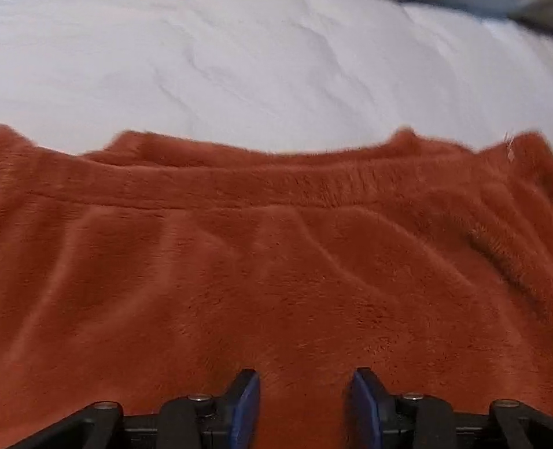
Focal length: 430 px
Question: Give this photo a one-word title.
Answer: Laundry

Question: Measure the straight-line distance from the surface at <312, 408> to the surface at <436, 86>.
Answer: about 12.9 in

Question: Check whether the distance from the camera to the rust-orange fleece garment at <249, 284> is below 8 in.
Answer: yes

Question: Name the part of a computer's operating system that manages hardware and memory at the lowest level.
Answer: The kernel

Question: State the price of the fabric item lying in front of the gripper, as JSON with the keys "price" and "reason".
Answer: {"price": null, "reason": "The photo can't show what it cost."}

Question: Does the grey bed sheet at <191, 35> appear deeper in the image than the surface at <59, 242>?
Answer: yes

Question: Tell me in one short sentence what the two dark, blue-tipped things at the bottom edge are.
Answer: They are the fingers of a gripper.

